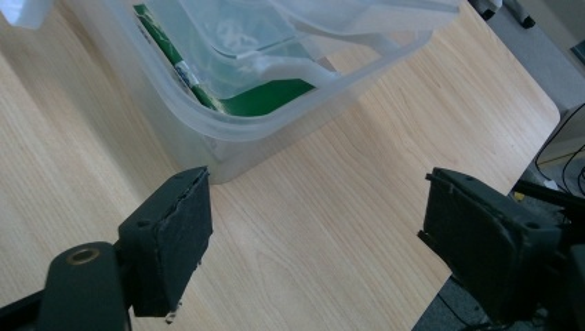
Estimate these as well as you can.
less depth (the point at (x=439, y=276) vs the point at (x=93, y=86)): The point at (x=93, y=86)
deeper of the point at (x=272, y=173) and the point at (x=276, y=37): The point at (x=272, y=173)
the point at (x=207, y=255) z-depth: 19.7cm
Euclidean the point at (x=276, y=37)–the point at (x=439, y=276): 23.0cm
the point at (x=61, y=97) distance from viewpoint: 20.0cm
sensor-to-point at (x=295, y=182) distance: 23.8cm
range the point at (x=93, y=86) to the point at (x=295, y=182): 16.2cm
